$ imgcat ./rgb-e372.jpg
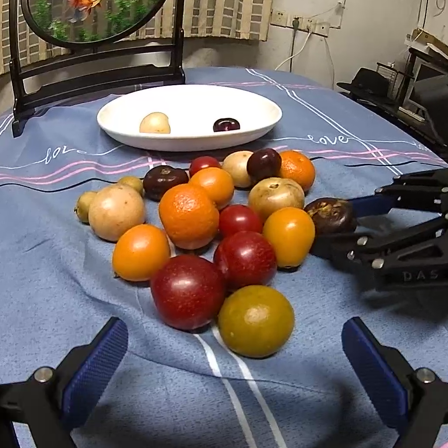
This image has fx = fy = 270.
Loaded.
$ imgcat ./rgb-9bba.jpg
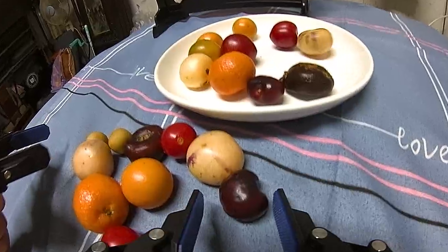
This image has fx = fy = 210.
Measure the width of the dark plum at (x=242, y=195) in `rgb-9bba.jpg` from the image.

Around 1.0 inches across.

